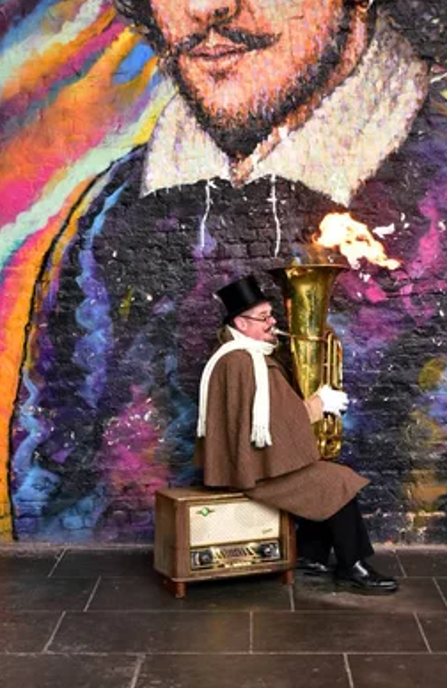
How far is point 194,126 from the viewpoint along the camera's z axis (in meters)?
6.79

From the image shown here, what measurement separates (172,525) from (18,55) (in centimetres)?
275

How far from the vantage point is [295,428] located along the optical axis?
6.02 meters

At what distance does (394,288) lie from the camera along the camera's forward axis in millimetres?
6697

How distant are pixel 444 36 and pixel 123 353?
2.46m

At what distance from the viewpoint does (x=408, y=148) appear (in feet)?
21.9

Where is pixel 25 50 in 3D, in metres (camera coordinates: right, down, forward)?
(-1.10, -1.62, 6.80)

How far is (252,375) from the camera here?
6.02m

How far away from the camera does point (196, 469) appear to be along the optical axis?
22.3 ft

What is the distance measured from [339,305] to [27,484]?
78.3 inches

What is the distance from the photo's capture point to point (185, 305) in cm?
679

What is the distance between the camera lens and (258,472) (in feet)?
19.7

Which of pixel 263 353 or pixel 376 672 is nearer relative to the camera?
pixel 376 672

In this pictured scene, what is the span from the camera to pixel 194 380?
22.3 feet

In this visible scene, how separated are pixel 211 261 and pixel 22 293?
1.07 meters

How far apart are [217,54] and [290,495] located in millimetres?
2469

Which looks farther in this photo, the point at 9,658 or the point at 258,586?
the point at 258,586

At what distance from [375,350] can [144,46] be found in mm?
2096

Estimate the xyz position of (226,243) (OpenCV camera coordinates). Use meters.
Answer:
(0.01, -0.55, 6.77)

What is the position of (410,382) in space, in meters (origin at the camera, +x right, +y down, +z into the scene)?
(1.01, 0.21, 6.72)

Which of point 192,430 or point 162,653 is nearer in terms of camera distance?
point 162,653
